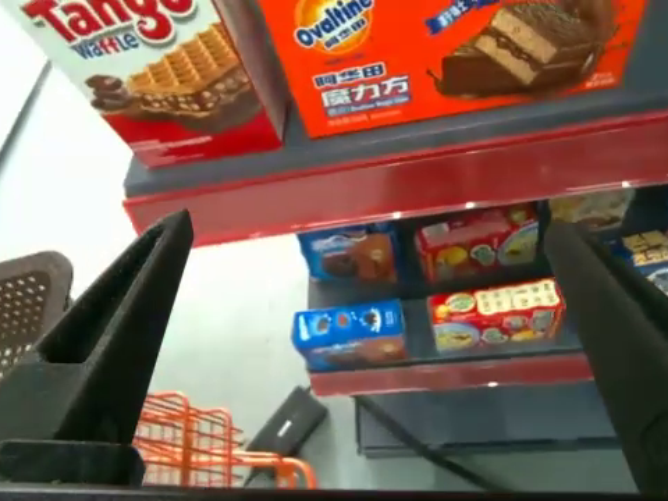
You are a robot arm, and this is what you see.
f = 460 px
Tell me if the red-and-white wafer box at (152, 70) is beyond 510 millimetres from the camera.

no

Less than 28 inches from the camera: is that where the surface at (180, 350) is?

no

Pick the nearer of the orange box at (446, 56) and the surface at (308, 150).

orange box at (446, 56)

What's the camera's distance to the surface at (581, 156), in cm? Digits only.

23.7

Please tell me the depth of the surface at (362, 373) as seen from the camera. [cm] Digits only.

58.3

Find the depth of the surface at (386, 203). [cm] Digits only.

26.0

